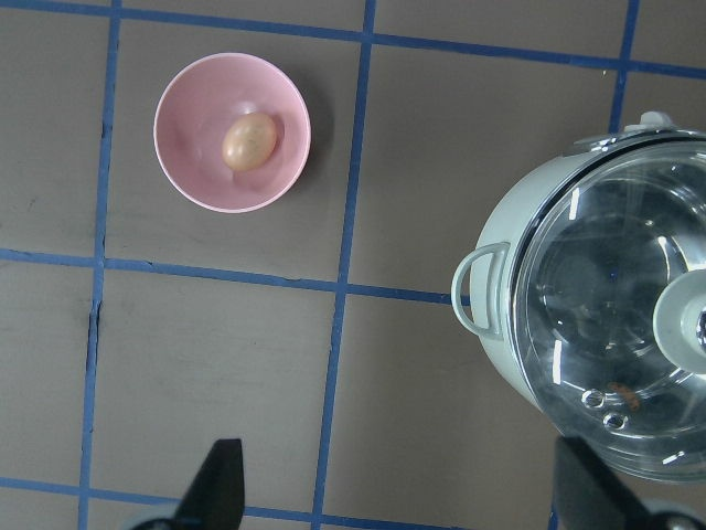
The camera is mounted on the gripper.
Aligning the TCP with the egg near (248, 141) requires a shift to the left.
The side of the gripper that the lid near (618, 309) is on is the right.
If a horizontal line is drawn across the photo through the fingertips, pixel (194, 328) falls above it.
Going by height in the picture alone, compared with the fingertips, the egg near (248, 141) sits higher.
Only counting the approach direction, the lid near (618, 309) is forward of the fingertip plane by 11.2 in.
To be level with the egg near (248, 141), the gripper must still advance 12.3 in.
